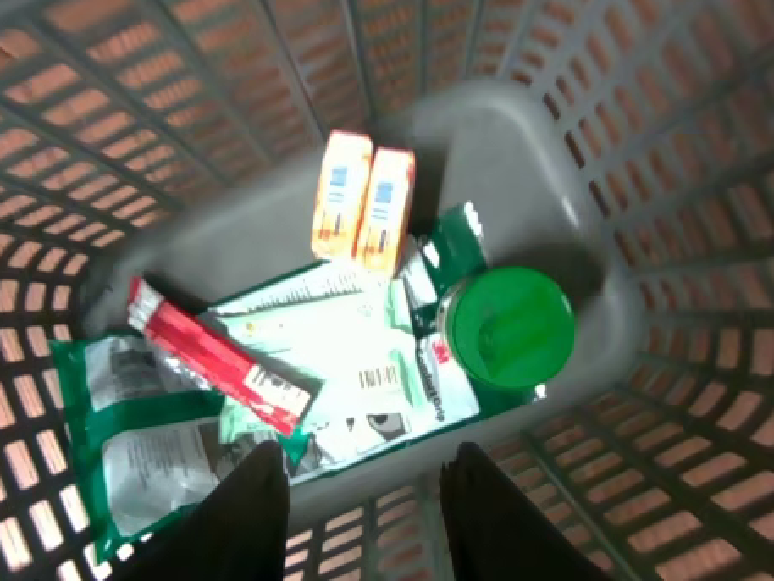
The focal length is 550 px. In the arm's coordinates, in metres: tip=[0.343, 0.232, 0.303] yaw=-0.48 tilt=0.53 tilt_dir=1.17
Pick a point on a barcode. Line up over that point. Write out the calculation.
Barcode: at (381, 376)
Going straight down, the gripper lands at: (375, 361)
Error right in the image ~ 0.004 m
Error up in the image ~ -0.009 m
Image right, in the arm's axes = (cos(yaw), sin(yaw)) = (cos(-0.48), sin(-0.48)) = (0.887, -0.462)
Image up, in the arm's axes = (-sin(yaw), cos(yaw)) = (0.462, 0.887)
Move = error right * image right + error up * image up = 0.004 * (0.887, -0.462) + (-0.009) * (0.462, 0.887) = (-0.001, -0.010) m
Target = tip + move = (0.343, 0.232) + (-0.001, -0.010) = (0.342, 0.222) m
Distance to move = sqrt((-0.001)**2 + (-0.010)**2) = 0.010 m
Lined up before moving (within 0.02 m)? 0.010 < 0.02, so yes
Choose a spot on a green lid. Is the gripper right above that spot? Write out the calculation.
Green lid: at (510, 324)
Going straight down, the gripper lands at: (375, 361)
Error right in the image ~ 0.072 m
Error up in the image ~ 0.025 m
Image right, in the arm's axes = (cos(yaw), sin(yaw)) = (cos(-0.48), sin(-0.48)) = (0.887, -0.462)
Image up, in the arm's axes = (-sin(yaw), cos(yaw)) = (0.462, 0.887)
Move = error right * image right + error up * image up = 0.072 * (0.887, -0.462) + 0.025 * (0.462, 0.887) = (0.075, -0.011) m
Target = tip + move = (0.343, 0.232) + (0.075, -0.011) = (0.418, 0.221) m
Distance to move = sqrt(0.075**2 + (-0.011)**2) = 0.076 m
Lined up (within 0.02 m)? 0.076 >= 0.02, so no
